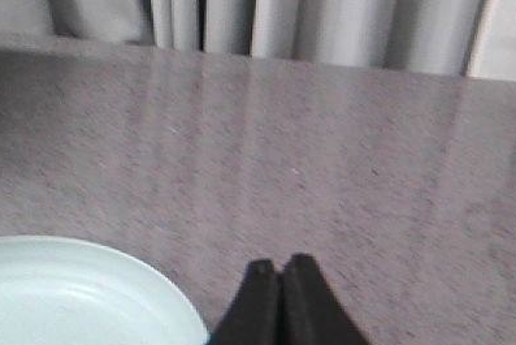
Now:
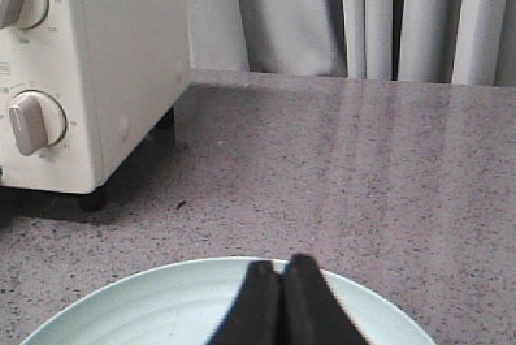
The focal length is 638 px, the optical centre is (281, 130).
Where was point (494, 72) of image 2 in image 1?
[291, 46]
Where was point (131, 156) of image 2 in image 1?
out of view
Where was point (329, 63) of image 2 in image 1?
[137, 29]
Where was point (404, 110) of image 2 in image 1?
[204, 82]
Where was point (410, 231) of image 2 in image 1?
[194, 201]
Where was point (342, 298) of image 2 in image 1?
[120, 270]
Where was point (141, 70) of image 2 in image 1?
out of view
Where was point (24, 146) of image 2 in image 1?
out of view
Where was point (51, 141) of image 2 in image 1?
out of view
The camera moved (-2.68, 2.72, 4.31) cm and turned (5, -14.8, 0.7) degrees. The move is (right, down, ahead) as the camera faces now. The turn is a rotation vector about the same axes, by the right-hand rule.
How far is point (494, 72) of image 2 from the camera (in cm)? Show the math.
Match in image 1: (291, 46)
Lens distortion: small
Without the rotation = (291, 46) rotated by (-5, 14.8, -0.7) degrees = (459, 99)
Parallax in x = 459 − 494 = -35 px
Pixels from centre = 459 − 281 = 178 px
Depth = (focal length × move right − pixels from centre × move ahead) / parallax = (638 × (-2.68) − 178 × 4.31) / (-35) = (-1709.84 − 767.18) / (-35) = -2477.02 / (-35) = 70.8 cm
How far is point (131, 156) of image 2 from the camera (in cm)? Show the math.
Match in image 1: out of view, so can't triangulate
Depth ≈ 51.5 cm
